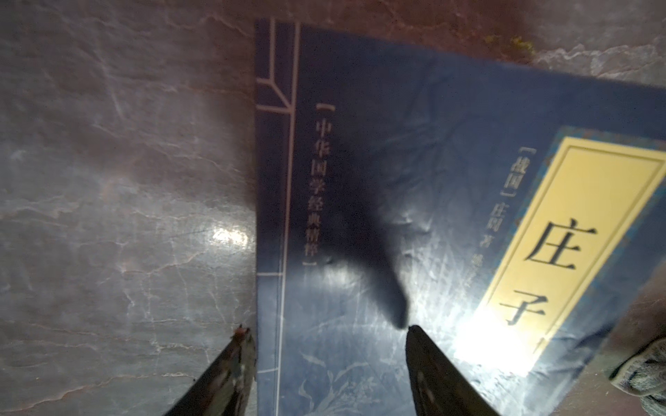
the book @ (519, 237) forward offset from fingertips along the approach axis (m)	0.016
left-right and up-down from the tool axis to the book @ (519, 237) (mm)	76 to the right, 35 up
